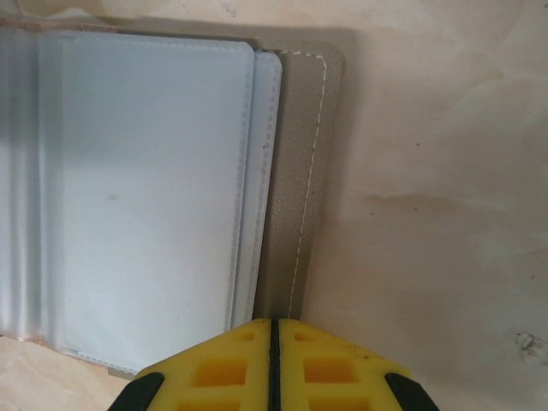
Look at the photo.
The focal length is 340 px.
Tell me how far into the scene the spot at pixel (412, 134) sits, measured from the camera.
a) 80 mm b) 332 mm c) 128 mm d) 206 mm
=> a) 80 mm
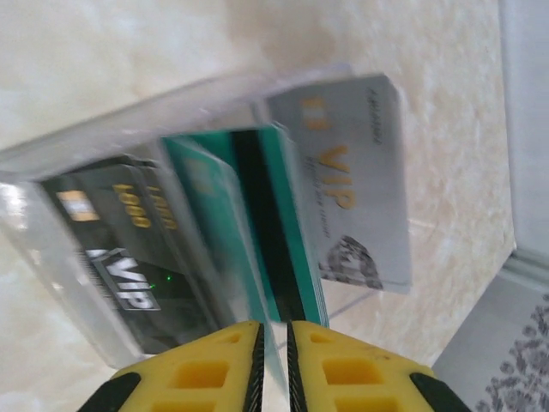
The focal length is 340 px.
Tell me how far into the scene the spot at pixel (310, 133) sits, measured from the camera.
a) 119 mm b) 80 mm
=> a) 119 mm
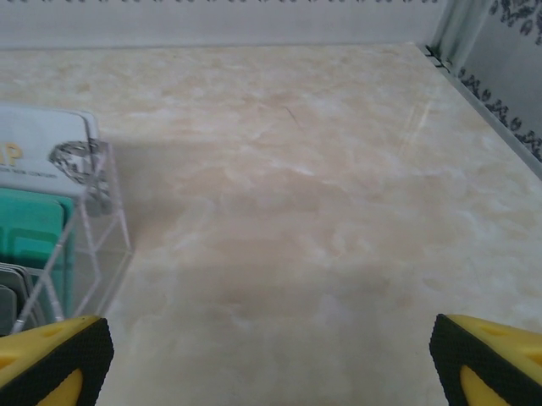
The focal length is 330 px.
Tell me how far into the scene the spot at pixel (326, 152) sits, measured from the camera.
a) 930 mm b) 265 mm c) 141 mm d) 496 mm
=> b) 265 mm
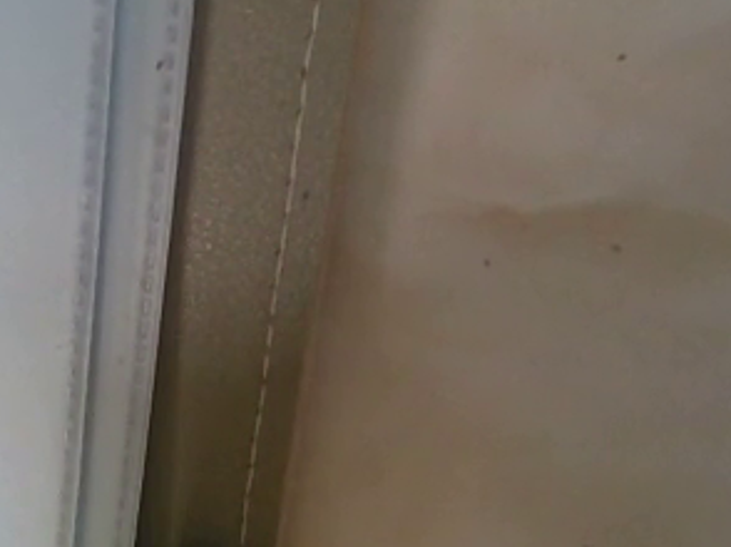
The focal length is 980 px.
Tell me how far into the scene the spot at pixel (120, 225) sits, measured from the camera.
a) 82 mm b) 37 mm
=> a) 82 mm
